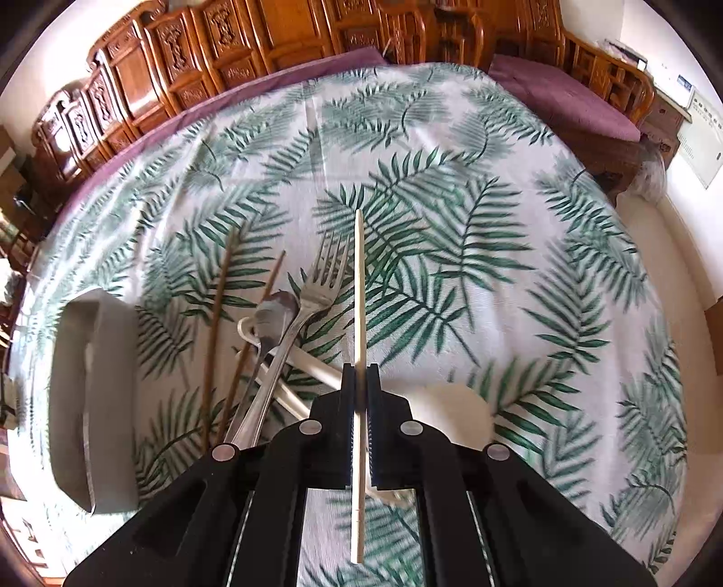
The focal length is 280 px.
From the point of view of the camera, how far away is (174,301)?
0.692 feet

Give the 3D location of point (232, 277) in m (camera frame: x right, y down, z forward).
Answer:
(-0.104, -0.022, 0.209)

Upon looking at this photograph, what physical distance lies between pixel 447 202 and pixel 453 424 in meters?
0.168

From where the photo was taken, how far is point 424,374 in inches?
6.29

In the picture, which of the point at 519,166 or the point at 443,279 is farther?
the point at 519,166

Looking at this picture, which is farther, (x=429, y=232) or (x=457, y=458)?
(x=429, y=232)

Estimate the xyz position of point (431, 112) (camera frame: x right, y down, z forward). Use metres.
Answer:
(0.088, -0.236, 0.274)

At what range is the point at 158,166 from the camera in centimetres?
33.9

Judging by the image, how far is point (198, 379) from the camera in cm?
17.8

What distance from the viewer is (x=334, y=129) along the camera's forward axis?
27.9 cm

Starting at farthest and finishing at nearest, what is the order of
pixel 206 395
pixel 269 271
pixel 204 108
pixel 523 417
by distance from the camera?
1. pixel 204 108
2. pixel 269 271
3. pixel 206 395
4. pixel 523 417

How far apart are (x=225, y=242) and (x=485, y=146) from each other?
0.277 meters

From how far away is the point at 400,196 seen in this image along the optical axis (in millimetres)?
218

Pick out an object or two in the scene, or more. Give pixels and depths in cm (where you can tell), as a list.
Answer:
- pale chopstick (359,289)
- leaf-print tablecloth (520,253): 18.2 cm

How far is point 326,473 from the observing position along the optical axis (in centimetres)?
6.7

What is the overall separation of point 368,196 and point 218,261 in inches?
5.57

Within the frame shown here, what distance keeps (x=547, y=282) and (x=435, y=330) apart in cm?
9.6

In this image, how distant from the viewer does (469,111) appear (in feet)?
0.887
